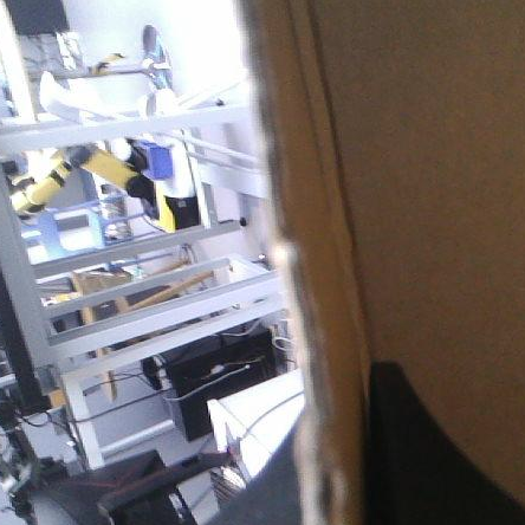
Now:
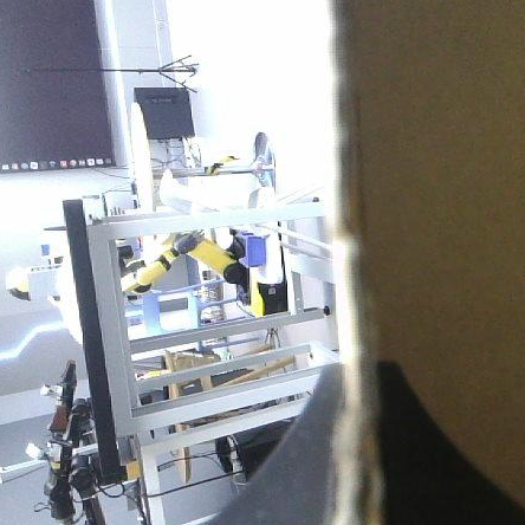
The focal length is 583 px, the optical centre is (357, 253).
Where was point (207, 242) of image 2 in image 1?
[102, 154]
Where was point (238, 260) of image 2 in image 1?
[140, 173]
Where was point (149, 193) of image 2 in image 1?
[27, 99]
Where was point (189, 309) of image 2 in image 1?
[91, 226]
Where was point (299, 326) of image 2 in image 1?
[215, 240]
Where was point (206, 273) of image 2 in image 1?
[104, 187]
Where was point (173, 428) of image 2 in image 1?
[93, 353]
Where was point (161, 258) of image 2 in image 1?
[53, 174]
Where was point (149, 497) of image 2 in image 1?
[78, 422]
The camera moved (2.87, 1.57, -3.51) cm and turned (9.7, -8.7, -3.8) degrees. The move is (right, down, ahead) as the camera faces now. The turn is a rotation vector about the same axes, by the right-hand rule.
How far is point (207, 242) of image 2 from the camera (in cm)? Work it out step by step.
In image 1: (102, 154)
Lens distortion: small
Corrected for the turn = (102, 154) rotated by (-9.7, 8.7, 3.8) degrees = (208, 244)
Disparity in y = 244 - 242 = 2 px, too small to triangulate
Estimated depth ≈ 481.8 cm
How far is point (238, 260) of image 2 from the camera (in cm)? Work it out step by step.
In image 1: (140, 173)
Lens distortion: small
Corrected for the turn = (140, 173) rotated by (-9.7, 8.7, 3.8) degrees = (240, 263)
Disparity in y = 263 - 260 = 3 px, too small to triangulate
Estimated depth ≈ 480.7 cm
